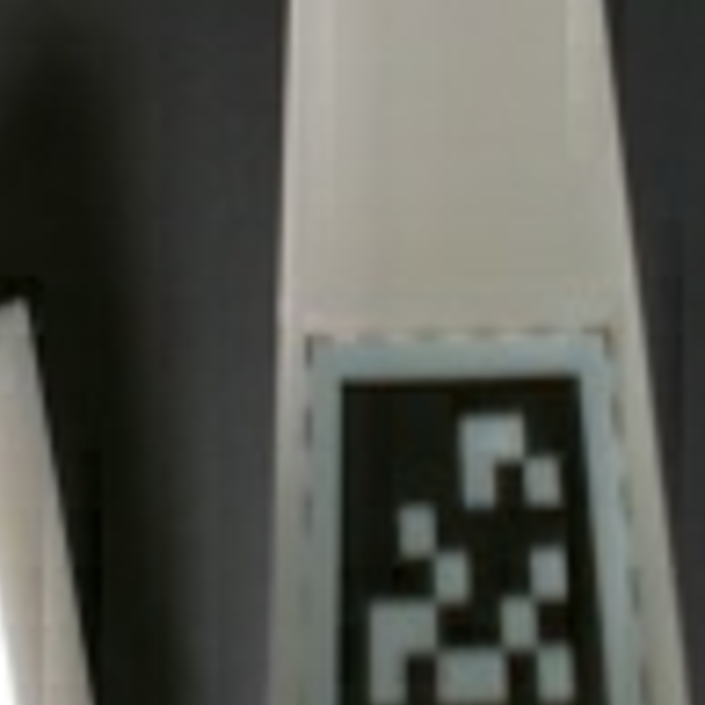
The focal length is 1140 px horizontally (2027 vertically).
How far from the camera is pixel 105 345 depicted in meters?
0.19

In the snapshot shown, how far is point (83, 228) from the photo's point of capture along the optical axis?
0.604ft

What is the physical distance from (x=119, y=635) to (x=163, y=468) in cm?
1.8

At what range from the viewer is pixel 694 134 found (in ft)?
0.59

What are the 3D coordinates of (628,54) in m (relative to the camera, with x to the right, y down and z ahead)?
(0.043, -0.026, 0.179)

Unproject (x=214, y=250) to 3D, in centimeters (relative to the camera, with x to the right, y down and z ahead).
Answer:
(-2.2, -0.9, 18.4)

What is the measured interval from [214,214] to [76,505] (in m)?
0.04

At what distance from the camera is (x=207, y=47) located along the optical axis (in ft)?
0.59

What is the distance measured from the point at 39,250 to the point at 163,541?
3.3 cm

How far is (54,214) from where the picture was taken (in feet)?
0.60

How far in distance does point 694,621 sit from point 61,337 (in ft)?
0.35

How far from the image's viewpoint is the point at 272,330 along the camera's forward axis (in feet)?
0.61

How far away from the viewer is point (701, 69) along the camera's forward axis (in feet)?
0.59

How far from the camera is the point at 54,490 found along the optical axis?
18.7cm

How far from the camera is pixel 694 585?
0.627 ft

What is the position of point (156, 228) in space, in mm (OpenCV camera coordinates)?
(-31, -11, 184)
